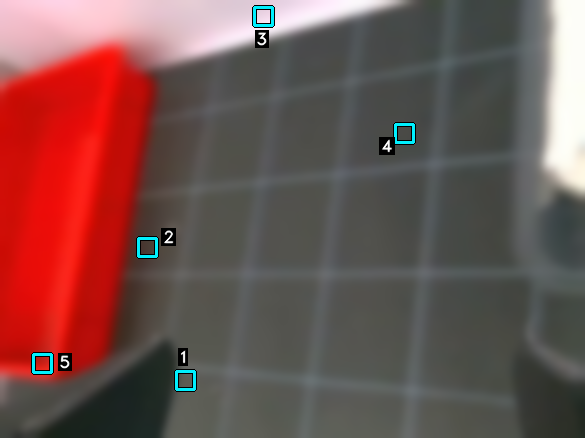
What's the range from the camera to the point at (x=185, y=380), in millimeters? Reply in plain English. In this image, the depth of the point at (x=185, y=380) is roughly 676 millimetres.
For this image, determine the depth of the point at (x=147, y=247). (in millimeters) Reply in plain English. From the viewpoint of this photo, the point at (x=147, y=247) is 782 millimetres away.
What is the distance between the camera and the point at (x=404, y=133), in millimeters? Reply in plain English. The depth at the point at (x=404, y=133) is 603 millimetres.
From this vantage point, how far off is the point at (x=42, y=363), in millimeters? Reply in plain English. The point at (x=42, y=363) is at a depth of 831 millimetres.
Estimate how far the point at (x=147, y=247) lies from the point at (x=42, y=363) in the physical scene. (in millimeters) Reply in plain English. Between the point at (x=42, y=363) and the point at (x=147, y=247), the distance is 229 millimetres.
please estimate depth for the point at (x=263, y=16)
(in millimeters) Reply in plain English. In this image, the depth of the point at (x=263, y=16) is roughly 760 millimetres.
